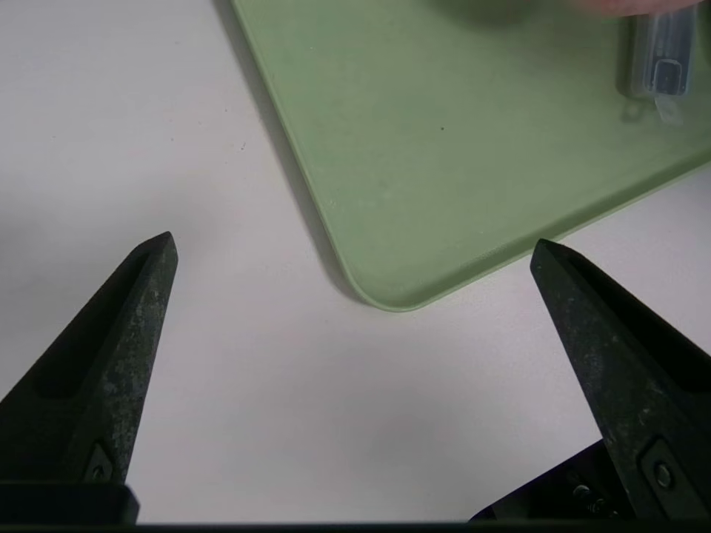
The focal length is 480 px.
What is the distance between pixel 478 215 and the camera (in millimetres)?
290

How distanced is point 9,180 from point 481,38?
0.268 metres

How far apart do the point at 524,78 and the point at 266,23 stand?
0.509 ft

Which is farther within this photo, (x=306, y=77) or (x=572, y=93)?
(x=572, y=93)

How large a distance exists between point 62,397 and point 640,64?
0.349 m

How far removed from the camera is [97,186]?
0.231 metres

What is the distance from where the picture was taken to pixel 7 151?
219 millimetres

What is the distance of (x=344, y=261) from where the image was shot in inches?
10.29

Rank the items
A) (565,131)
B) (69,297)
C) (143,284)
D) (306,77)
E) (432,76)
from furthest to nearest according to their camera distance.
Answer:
(565,131)
(432,76)
(306,77)
(69,297)
(143,284)

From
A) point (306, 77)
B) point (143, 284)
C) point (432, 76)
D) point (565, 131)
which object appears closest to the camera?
point (143, 284)

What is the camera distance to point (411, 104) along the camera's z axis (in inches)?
10.83

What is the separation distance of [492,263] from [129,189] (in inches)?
8.17

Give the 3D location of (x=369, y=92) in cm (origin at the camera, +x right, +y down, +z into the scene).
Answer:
(0.7, -9.7, 26.8)

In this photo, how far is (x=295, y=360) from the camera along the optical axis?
0.264 metres

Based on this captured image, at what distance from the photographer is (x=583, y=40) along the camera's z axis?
305 millimetres

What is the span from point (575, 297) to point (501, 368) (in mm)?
203

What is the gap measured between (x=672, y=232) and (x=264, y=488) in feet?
1.007

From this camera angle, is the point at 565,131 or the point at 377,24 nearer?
the point at 377,24

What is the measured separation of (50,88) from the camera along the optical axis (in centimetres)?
22.3

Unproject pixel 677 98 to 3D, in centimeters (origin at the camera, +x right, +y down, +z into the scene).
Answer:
(20.8, -10.9, 32.6)

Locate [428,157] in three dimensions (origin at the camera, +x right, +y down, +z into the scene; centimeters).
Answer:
(4.1, -6.3, 27.9)

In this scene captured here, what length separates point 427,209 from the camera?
0.280 metres

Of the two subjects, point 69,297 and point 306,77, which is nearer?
point 69,297
